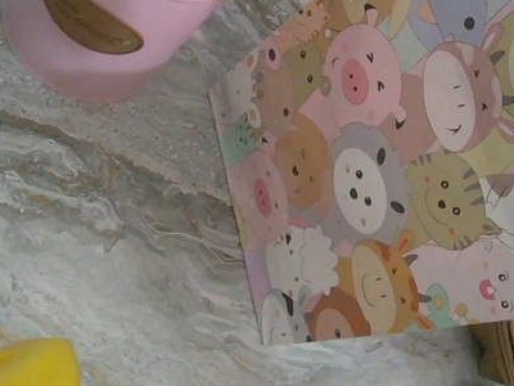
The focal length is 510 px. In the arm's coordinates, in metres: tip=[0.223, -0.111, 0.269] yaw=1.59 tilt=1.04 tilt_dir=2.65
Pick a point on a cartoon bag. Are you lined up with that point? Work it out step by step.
Cartoon bag: at (422, 131)
Going straight down, the gripper lands at: (28, 381)
Offset right in the picture ≈ 0.126 m
Offset up in the picture ≈ 0.123 m
Picture right, in the arm's axes = (cos(yaw), sin(yaw)) = (cos(1.59), sin(1.59)) = (-0.019, 1.000)
Picture up, in the arm's axes = (-sin(yaw), cos(yaw)) = (-1.000, -0.019)
Move = offset right × picture right + offset up × picture up = 0.126 × (-0.019, 1.000) + 0.123 × (-1.000, -0.019) = (-0.125, 0.124) m
New position = tip + move = (0.223, -0.111) + (-0.125, 0.124) = (0.098, 0.013) m
Distance to move = √((-0.125)² + 0.124²) = 0.176 m
Lined up (within 0.02 m)? 0.176 ≥ 0.02, so no
